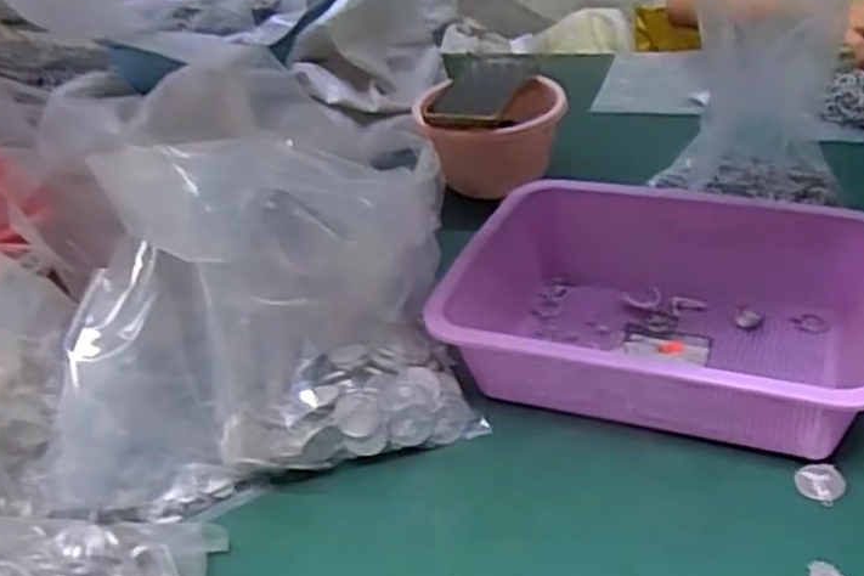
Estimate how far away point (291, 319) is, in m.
0.478
